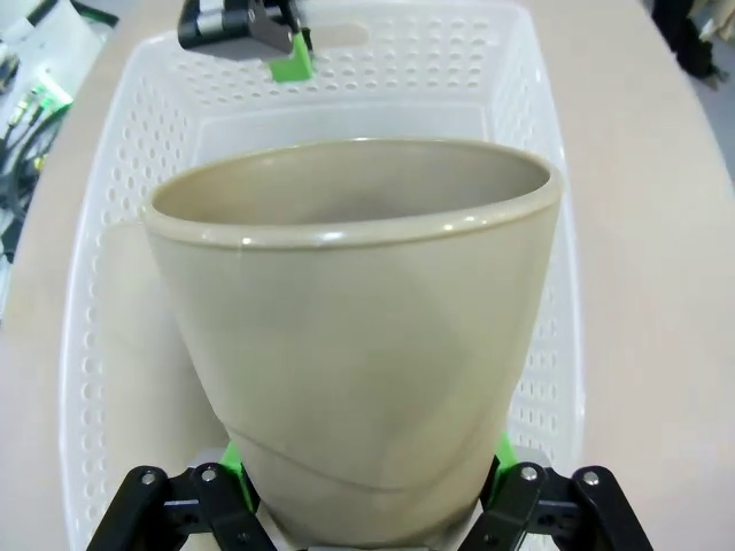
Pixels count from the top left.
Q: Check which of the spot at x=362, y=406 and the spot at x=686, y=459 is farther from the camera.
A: The spot at x=686, y=459 is more distant.
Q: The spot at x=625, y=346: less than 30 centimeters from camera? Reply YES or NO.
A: YES
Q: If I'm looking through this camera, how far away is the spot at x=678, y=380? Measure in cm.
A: I'd say 19.8 centimeters.
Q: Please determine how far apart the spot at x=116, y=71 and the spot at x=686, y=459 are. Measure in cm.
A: roughly 55.2 centimeters
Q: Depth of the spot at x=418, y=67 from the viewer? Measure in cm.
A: Depth: 20.8 centimeters.
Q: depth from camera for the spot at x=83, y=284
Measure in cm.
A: That's 15.7 centimeters.
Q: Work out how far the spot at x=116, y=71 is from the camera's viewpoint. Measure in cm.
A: It's roughly 31.2 centimeters from the lens.
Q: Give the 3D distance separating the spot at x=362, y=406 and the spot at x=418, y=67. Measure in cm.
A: The distance is about 20.6 centimeters.
